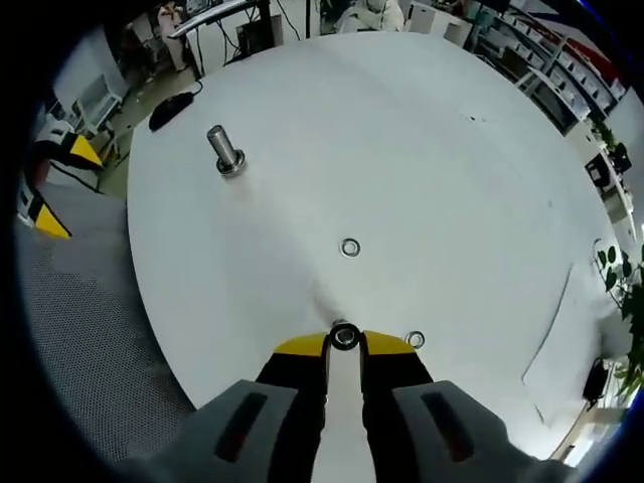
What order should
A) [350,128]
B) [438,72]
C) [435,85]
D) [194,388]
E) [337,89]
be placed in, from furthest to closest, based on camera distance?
[438,72] → [435,85] → [337,89] → [350,128] → [194,388]

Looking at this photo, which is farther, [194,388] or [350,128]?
[350,128]

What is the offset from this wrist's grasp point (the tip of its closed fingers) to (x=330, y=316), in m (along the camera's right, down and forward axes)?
(-0.017, 0.013, 0.056)

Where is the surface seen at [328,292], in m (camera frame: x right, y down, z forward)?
(-0.007, 0.048, 0.190)

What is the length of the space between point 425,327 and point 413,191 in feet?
0.485

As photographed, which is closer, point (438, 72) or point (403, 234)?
point (403, 234)

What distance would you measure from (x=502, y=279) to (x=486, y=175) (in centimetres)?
15.2

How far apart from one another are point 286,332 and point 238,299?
0.183 ft

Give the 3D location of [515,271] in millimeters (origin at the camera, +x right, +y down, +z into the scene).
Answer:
(232, 40, 202)

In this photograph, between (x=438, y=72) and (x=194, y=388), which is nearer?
(x=194, y=388)

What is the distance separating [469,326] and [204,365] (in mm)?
279

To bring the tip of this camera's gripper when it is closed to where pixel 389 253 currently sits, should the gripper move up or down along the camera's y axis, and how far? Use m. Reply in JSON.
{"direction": "up", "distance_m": 0.043}

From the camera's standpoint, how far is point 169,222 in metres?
0.207

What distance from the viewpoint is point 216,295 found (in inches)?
7.24

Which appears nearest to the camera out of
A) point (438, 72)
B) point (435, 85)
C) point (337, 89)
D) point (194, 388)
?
point (194, 388)

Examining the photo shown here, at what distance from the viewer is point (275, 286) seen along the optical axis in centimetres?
19.0

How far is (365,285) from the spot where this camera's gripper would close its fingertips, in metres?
0.069

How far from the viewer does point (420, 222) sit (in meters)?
0.216

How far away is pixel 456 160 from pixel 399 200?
124 millimetres

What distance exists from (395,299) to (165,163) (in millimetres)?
375

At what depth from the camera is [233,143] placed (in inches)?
9.74

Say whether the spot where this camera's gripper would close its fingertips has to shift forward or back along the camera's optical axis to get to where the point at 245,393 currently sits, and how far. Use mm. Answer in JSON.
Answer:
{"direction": "back", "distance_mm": 78}

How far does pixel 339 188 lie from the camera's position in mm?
226

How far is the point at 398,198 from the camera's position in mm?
225

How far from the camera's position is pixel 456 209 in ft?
0.736

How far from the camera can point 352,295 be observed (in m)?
0.190

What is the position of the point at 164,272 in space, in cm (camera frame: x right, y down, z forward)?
(-20.2, 3.7, 18.7)
